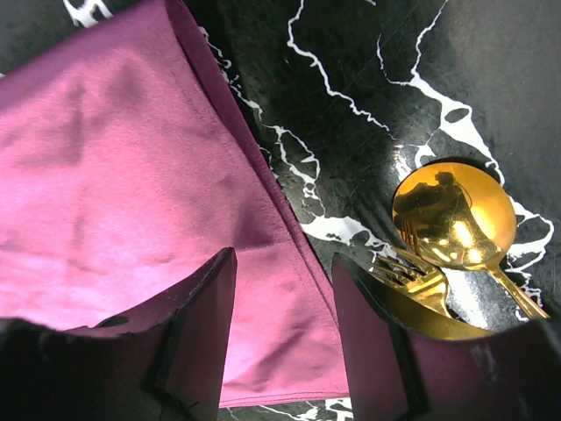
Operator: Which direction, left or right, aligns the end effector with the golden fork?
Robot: right
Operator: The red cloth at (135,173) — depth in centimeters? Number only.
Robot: 14.6
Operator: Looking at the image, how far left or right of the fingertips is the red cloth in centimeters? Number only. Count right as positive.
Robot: -6.1
